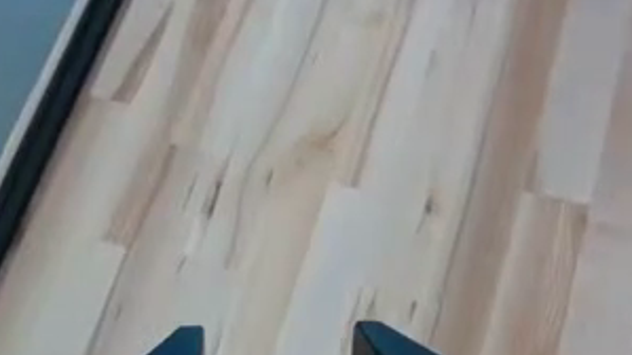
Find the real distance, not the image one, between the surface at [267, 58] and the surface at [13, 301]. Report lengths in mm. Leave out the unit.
280
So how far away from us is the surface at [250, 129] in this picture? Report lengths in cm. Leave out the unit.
54.2
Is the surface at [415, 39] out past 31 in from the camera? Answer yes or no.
No
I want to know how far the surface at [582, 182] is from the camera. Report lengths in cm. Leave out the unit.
50.6
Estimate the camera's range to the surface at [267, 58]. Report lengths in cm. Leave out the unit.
56.9
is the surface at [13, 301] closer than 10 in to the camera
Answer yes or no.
No
